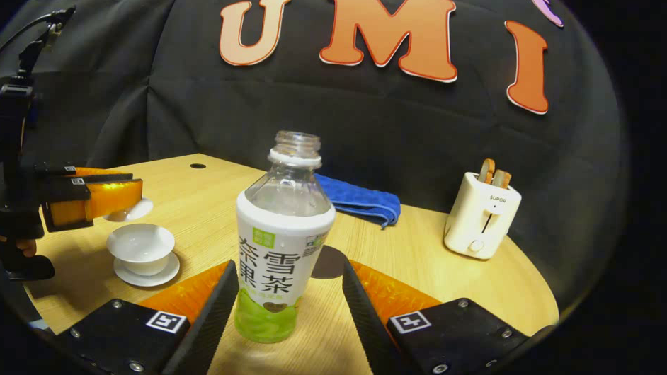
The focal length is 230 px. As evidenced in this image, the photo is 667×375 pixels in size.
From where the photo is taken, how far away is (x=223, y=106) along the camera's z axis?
0.655 metres

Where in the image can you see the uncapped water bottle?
(280, 247)

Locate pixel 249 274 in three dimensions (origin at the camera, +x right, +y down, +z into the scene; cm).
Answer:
(-5.2, 6.6, 13.2)

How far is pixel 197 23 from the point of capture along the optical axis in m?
0.549

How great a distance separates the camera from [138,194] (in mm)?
173

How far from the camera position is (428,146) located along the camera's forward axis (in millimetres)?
538

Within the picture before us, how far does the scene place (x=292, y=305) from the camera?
15.1cm

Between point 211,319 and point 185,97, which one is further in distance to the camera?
point 185,97

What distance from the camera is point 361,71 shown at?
1.662ft

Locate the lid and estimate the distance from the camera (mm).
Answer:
[133, 211], 165 mm

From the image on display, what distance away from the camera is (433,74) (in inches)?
17.86

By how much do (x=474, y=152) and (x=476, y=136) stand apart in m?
0.047

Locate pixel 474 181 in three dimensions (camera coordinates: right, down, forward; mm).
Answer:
(291, -6, 402)

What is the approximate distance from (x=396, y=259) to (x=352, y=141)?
0.357 m

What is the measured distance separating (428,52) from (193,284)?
0.633 meters

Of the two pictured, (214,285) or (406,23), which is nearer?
(214,285)

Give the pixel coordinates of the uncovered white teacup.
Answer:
(141, 241)

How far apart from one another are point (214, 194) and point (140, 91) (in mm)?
737

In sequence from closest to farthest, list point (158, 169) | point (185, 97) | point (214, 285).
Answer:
point (214, 285) → point (158, 169) → point (185, 97)

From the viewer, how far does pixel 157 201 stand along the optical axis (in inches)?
15.27
